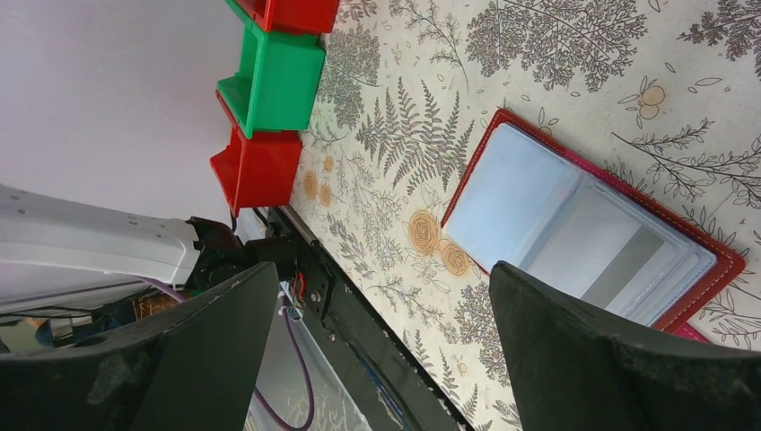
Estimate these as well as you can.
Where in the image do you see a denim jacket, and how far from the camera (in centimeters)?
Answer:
This image doesn't seem to have a denim jacket in it.
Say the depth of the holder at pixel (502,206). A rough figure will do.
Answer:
26 cm
